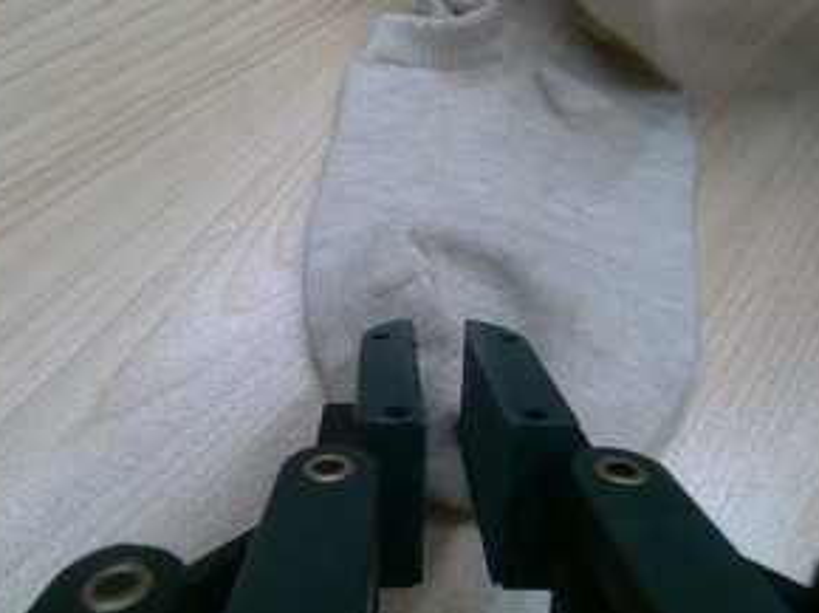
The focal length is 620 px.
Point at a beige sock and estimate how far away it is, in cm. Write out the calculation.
Location: (501, 216)
Endpoints: (309, 254), (693, 254)
Apparent span = 693 - 309 = 384 px
Real span ~ 8.0 cm
Distance from the camera = focal length * real span / apparent span = 620 * 8.0 / 384 = 12.9 cm
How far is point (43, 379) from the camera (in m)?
0.112
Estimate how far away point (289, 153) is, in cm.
14.3
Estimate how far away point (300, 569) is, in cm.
5.6
